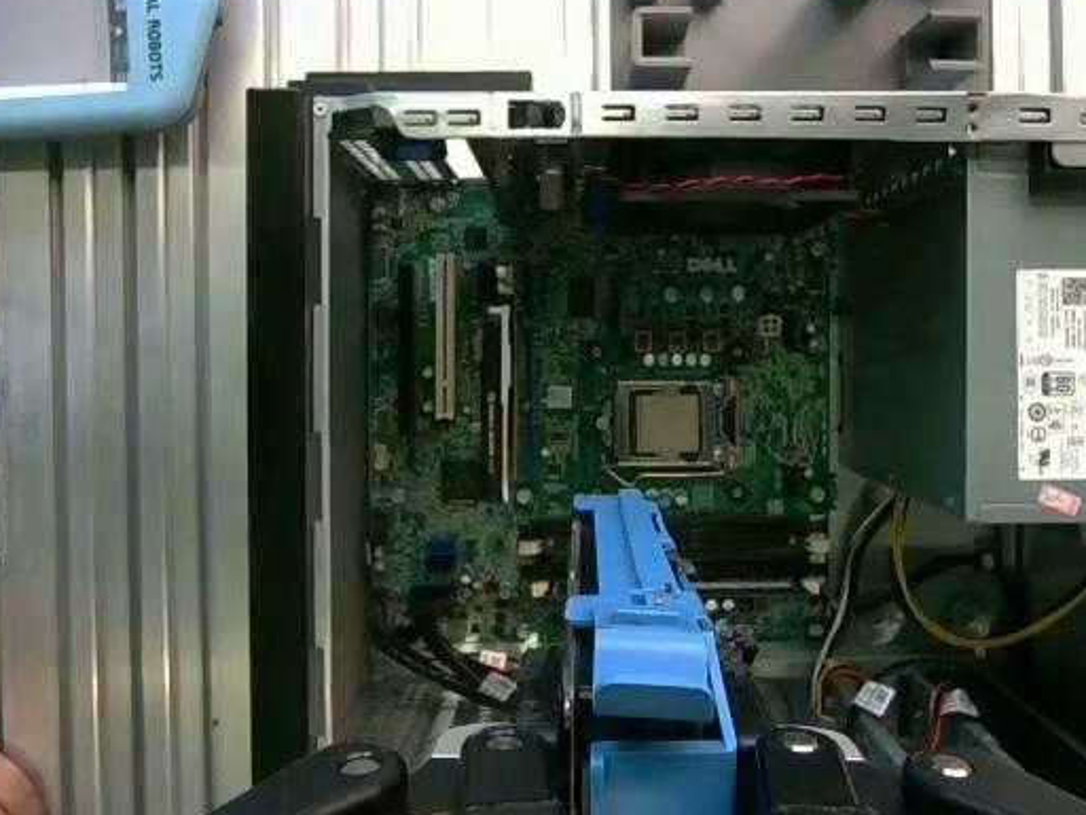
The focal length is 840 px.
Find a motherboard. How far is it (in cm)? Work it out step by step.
Pixel: (557, 356)
Opposite edges: (373, 413), (828, 413)
Size in the image = 828 - 373 = 455 px
Actual size ~ 24.2 cm
Distance from the camera = focal length * actual size / size in the image = 840 * 24.2 / 455 = 44.7 cm
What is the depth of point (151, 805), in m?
0.462
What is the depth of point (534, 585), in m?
0.425
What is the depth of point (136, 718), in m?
0.461
